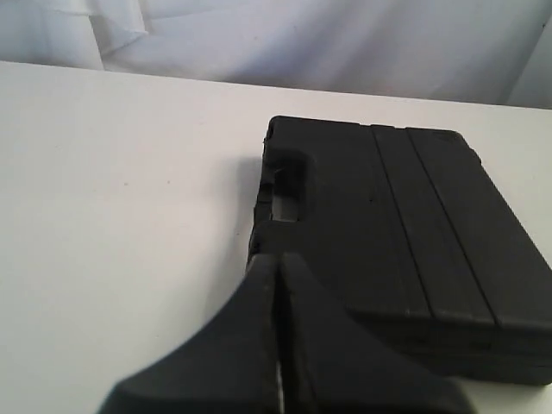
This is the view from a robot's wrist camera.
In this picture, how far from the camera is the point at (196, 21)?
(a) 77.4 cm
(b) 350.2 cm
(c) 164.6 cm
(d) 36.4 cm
a
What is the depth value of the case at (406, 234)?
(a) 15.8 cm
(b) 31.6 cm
b
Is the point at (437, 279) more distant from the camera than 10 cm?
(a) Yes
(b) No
a
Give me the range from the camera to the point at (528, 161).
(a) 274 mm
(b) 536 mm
b
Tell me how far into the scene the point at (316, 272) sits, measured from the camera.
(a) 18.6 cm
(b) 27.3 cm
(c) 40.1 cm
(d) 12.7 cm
b
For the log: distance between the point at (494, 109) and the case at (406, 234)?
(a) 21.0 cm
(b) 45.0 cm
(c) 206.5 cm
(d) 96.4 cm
b
